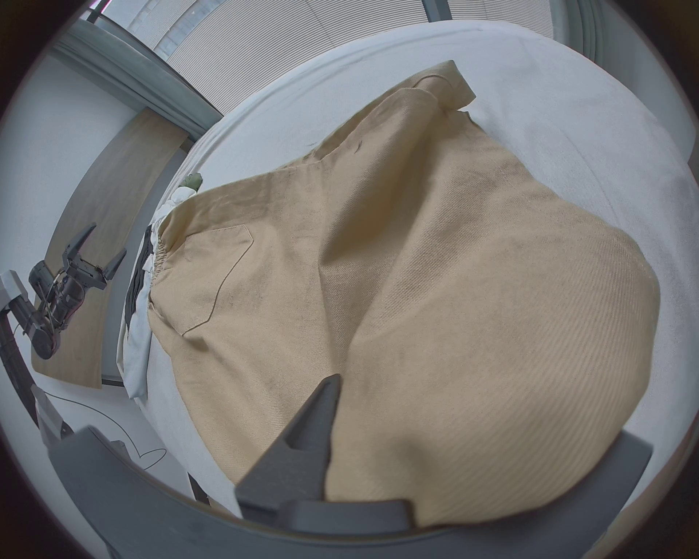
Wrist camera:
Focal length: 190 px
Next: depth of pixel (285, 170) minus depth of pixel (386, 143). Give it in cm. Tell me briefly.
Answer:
Estimated 5.0 centimeters.
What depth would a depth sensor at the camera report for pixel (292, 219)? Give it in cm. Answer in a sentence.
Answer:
That's 15.0 centimeters.
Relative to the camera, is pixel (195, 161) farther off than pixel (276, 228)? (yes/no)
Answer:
yes
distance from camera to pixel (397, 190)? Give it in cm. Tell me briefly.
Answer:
11.9 centimeters, roughly.
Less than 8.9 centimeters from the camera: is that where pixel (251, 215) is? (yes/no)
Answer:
no
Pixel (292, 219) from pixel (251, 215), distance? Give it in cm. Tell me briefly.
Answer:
Looks like 5.6 centimeters.
